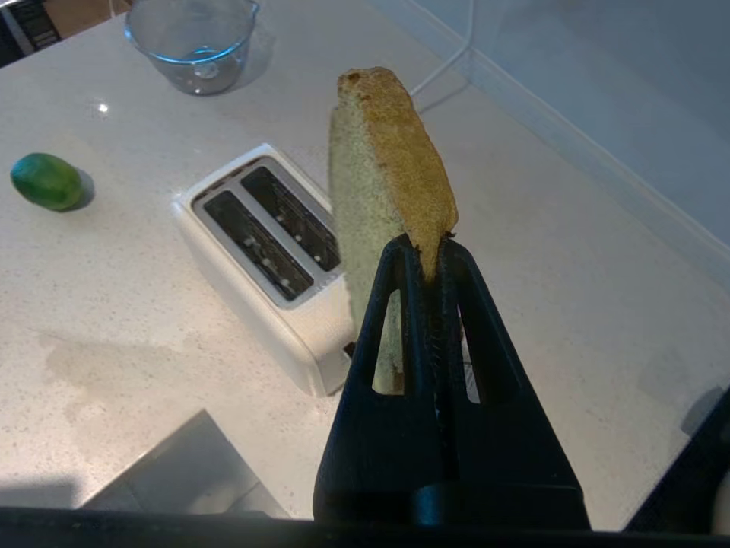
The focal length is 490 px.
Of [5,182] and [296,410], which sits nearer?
[296,410]

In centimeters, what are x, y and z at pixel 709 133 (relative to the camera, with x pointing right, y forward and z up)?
(40.4, 55.7, 16.5)

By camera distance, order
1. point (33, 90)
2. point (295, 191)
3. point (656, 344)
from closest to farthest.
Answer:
point (295, 191) → point (656, 344) → point (33, 90)

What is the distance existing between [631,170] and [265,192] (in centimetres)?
50.7

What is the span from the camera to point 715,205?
602mm

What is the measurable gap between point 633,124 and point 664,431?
385 millimetres

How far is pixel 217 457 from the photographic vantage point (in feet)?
1.720

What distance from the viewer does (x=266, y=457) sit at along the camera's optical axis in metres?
0.523

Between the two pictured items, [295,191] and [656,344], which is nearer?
[295,191]

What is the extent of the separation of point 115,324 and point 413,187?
22.02 inches

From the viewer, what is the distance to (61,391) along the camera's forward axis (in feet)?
1.770

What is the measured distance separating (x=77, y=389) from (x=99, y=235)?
193 millimetres

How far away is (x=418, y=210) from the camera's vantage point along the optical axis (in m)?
0.106

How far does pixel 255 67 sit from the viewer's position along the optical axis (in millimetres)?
758

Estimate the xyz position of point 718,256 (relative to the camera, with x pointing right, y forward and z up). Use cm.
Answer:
(47.4, 63.5, 2.4)

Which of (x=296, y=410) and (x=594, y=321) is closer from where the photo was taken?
(x=296, y=410)

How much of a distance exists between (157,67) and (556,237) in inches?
23.44

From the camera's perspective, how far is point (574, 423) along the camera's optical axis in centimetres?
55.7

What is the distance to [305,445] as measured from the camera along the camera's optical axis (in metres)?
0.530

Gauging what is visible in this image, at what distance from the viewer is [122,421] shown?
530 millimetres

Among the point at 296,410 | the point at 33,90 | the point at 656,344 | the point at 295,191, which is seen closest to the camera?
the point at 295,191

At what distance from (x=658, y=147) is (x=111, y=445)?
73.8cm

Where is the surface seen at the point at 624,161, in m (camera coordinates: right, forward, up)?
(0.361, 0.665, 0.156)
